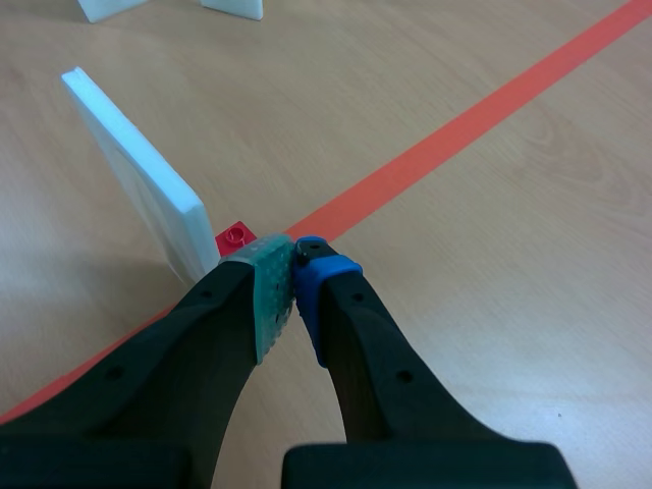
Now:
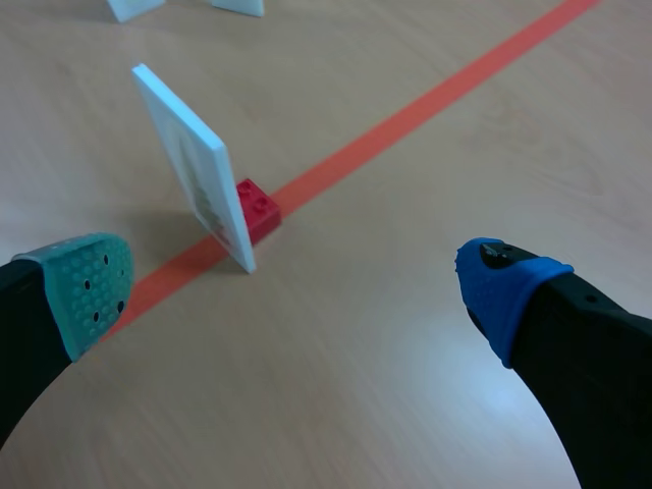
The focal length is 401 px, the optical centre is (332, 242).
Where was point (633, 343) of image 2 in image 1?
on the gripper
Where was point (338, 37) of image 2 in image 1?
[352, 45]
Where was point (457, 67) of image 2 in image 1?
[495, 84]
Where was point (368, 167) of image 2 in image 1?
[392, 206]
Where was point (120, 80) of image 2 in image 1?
hidden
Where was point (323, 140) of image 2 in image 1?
[335, 170]
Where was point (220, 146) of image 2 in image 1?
[192, 204]
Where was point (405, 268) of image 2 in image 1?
[444, 343]
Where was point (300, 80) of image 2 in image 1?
[306, 96]
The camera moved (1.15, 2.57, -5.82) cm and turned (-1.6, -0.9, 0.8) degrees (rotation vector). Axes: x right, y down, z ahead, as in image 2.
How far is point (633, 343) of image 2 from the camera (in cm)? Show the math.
In image 1: it moves with the camera, so can't triangulate
Depth: about 6.1 cm
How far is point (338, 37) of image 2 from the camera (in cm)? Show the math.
In image 1: (352, 45)
Lens distortion: small
With the camera's turn undone = (352, 45) rotated by (1.6, 0.9, -0.8) degrees = (356, 30)
Parallax in x = 356 - 338 = 18 px
Pixels from centre = 356 - 332 = 24 px
Depth = (focal length * move right - pixels from centre * move ahead) / parallax = (401 * 1.15 - 24 * (-5.82)) / 18 = (461.15 - (-139.68)) / 18 = 600.83 / 18 = 33.4 cm
